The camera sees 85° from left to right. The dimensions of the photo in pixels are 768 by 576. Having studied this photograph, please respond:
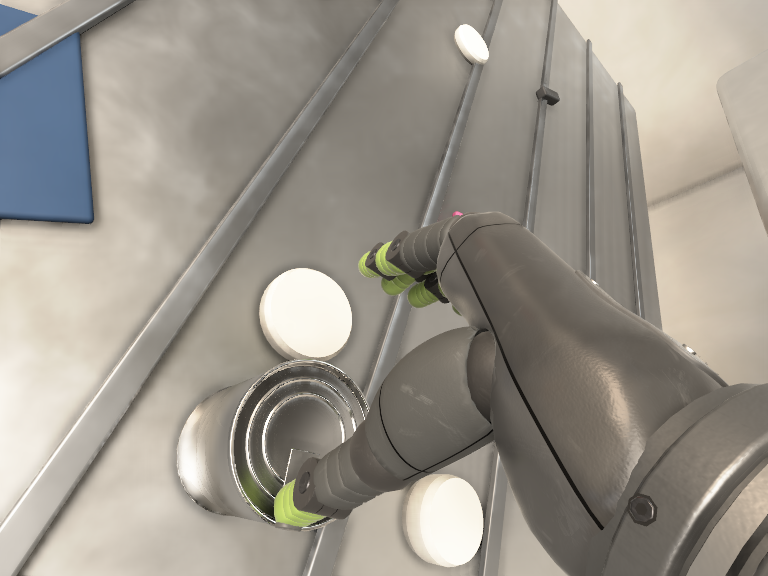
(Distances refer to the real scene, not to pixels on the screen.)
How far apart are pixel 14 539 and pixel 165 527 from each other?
2.29 inches

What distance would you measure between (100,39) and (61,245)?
0.474 ft

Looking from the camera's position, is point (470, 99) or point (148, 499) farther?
point (470, 99)

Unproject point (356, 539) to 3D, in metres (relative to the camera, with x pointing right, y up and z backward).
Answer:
(-0.017, -0.159, -0.264)

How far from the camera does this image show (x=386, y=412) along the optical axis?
10.9cm

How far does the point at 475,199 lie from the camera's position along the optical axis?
48.0cm

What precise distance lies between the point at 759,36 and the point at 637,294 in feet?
4.725

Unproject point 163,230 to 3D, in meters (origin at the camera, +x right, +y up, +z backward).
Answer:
(-0.132, 0.035, -0.252)

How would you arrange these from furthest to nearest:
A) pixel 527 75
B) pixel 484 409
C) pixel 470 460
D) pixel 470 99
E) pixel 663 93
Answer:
pixel 663 93 > pixel 527 75 > pixel 470 99 > pixel 470 460 > pixel 484 409

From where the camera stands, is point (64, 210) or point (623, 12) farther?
point (623, 12)

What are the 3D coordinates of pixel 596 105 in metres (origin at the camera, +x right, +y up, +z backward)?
(0.460, 0.395, -0.906)

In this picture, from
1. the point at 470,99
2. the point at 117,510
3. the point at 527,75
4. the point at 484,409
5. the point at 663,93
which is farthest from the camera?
the point at 663,93

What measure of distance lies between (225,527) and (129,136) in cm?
23.4

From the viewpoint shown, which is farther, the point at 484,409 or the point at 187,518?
the point at 187,518

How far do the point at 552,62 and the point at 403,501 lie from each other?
84.5 centimetres

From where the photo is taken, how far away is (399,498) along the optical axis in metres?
0.293

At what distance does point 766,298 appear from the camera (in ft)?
4.667

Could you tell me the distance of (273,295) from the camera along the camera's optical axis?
26.5cm

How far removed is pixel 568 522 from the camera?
0.227ft

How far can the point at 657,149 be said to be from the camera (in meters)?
1.823

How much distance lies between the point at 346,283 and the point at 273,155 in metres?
0.110

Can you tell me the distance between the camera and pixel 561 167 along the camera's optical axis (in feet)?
2.199

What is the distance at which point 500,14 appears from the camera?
2.369 ft
